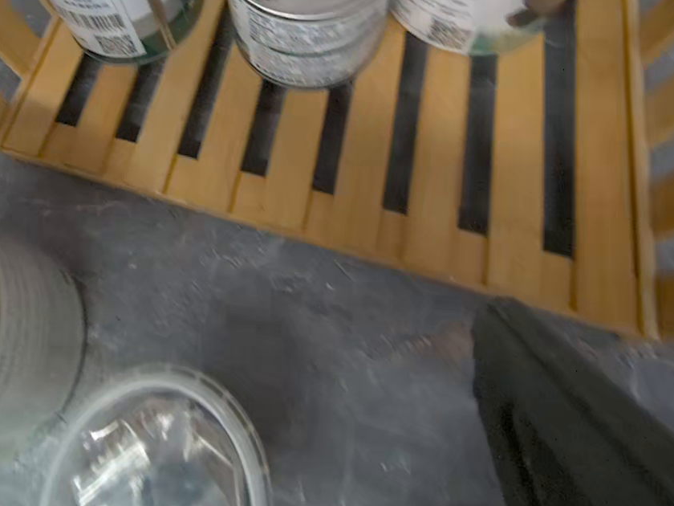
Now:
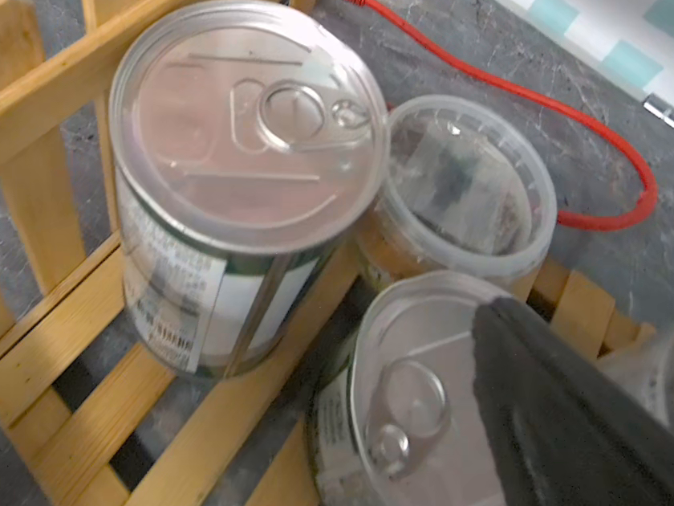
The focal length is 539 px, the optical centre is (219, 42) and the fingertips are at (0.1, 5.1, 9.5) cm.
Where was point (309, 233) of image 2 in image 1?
out of view
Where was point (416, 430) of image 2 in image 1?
out of view
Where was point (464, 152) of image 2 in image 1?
out of view
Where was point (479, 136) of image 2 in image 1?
out of view
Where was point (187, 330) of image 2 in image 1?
[105, 1]
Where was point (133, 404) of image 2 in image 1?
[115, 100]
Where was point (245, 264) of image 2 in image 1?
out of view
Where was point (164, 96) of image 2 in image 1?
out of view
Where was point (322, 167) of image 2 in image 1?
out of view
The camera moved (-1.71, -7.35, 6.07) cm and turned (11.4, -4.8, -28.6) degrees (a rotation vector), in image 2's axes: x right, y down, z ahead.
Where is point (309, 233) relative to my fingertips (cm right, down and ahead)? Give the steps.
Match in image 1: out of view, so can't triangulate
Depth by eye ≈ 13.0 cm
Right of the camera ≈ 2.2 cm
Down from the camera ≈ 4.3 cm
Offset = (right, down, depth) - fingertips = (2.2, 4.3, 13.0) - (0.1, 5.1, 9.5) = (2.1, -0.8, 3.5) cm
Would closing now pinch that exact spot? no
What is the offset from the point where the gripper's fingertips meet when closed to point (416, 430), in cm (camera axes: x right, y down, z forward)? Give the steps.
Match in image 1: out of view, so can't triangulate
Depth by eye ≈ 15.7 cm
Right of the camera ≈ 5.7 cm
Down from the camera ≈ 10.5 cm
Offset = (right, down, depth) - fingertips = (5.7, 10.5, 15.7) - (0.1, 5.1, 9.5) = (5.6, 5.4, 6.2) cm
Would closing now pinch that exact spot? no
